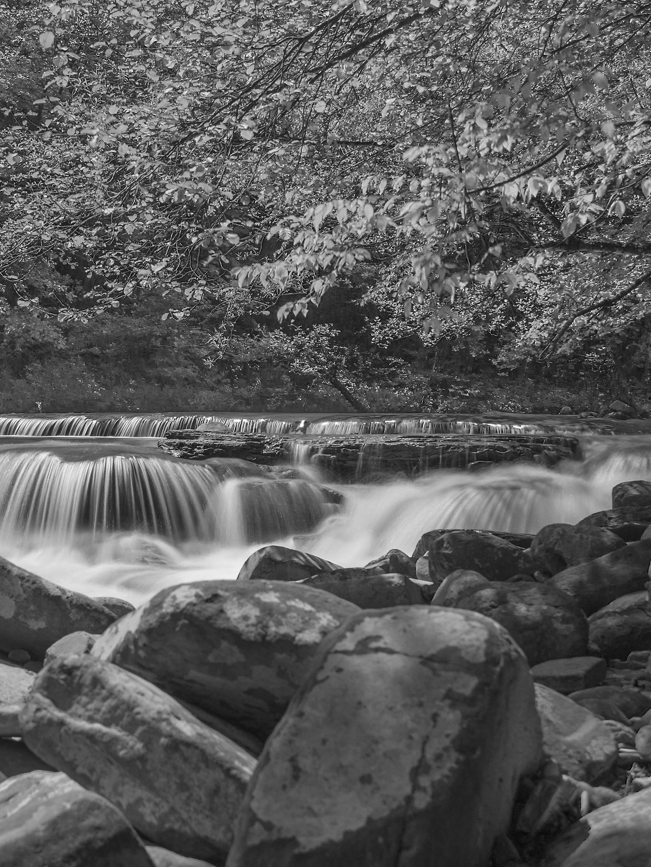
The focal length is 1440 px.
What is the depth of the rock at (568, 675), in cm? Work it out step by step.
Endpoints: (533, 680), (606, 669)
True size: about 31.7 cm
Size in pixels = sqrt((606 - 533)^2 + (680 - 669)^2) = 74 px
Depth = focal length * true size / size in pixels = 1440 * 31.7 / 74 = 616.9 cm
